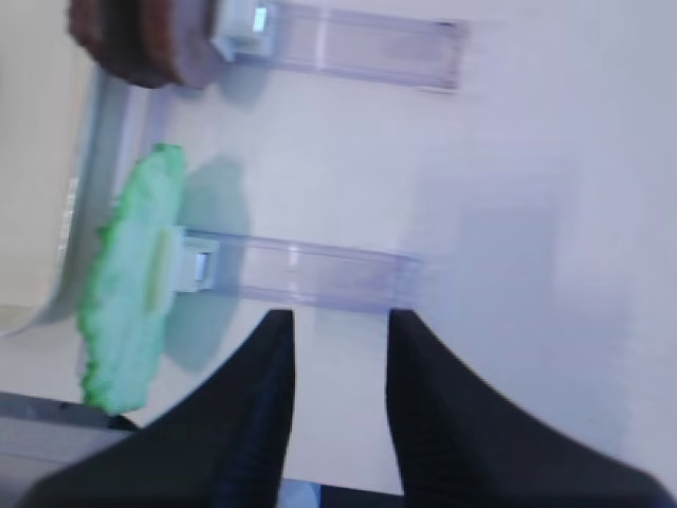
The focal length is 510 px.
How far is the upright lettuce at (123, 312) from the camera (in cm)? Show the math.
True size ≈ 11.0 cm
Edge pixels: (102, 409), (161, 144)
Size in pixels = √((161 − 102)² + (409 − 144)²) = 271 px
Depth = focal length × true size ÷ size in pixels = 510 × 11.0 ÷ 271 = 20.7 cm
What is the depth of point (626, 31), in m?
0.28
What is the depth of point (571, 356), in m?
0.28
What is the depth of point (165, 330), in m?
0.28
